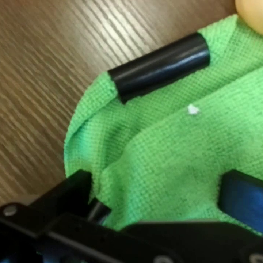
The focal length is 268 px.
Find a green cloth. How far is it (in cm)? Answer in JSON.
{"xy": [209, 142], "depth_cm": 14.2}
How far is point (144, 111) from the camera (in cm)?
14.9
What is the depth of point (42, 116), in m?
0.15
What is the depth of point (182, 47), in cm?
13.9
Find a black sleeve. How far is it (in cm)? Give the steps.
Location: (161, 68)
Edge pixels: (116, 87), (207, 47)
Span in pixels = √((207 - 116)² + (87 - 47)²) = 99 px
Physical span ≈ 5.2 cm
Distance from the camera = focal length · physical span / span in pixels = 268 · 5.2 / 99 = 14.1 cm
